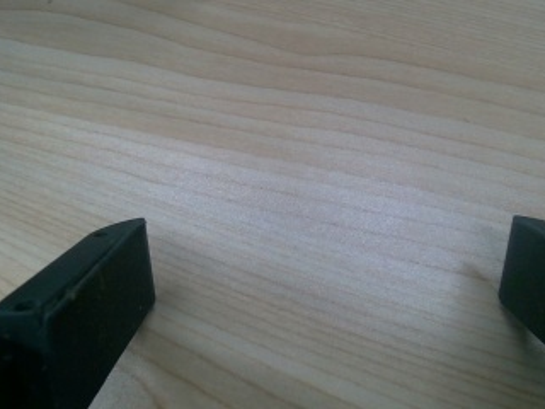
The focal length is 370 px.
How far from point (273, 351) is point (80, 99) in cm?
10.4

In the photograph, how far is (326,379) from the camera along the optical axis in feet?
0.273

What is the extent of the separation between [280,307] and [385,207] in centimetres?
4.0

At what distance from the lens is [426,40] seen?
0.423 feet

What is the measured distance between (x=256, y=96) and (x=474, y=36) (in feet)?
0.266

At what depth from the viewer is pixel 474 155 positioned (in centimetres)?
10.7

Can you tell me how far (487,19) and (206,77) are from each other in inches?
4.12

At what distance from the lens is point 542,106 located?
0.113m

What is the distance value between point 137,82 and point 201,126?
3.2 cm

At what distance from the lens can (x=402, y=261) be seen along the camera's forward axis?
9.5 centimetres

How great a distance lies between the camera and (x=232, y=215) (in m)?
0.104

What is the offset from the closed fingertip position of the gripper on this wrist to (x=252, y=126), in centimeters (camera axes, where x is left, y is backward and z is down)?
(2.1, -0.6, -3.3)

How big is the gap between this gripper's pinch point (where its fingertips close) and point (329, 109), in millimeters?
40

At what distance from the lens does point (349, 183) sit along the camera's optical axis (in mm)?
106

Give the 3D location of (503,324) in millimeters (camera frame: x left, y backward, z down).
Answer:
(-55, -85, 29)

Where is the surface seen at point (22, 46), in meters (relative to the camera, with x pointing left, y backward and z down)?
(0.093, -0.142, -0.059)

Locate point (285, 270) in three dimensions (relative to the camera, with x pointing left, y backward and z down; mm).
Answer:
(-3, -95, 17)

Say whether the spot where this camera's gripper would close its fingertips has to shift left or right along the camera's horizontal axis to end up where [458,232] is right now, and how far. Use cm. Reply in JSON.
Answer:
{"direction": "right", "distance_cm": 3.6}

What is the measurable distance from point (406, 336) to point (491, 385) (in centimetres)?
2.1

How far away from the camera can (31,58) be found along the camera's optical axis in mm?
138

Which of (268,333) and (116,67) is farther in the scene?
(116,67)

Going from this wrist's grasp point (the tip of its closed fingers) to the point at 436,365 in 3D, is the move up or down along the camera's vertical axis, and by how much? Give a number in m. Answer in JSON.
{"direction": "down", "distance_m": 0.028}

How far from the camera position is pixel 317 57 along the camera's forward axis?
0.429 feet

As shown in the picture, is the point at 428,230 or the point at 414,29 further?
the point at 414,29

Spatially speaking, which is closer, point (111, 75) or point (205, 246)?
point (205, 246)
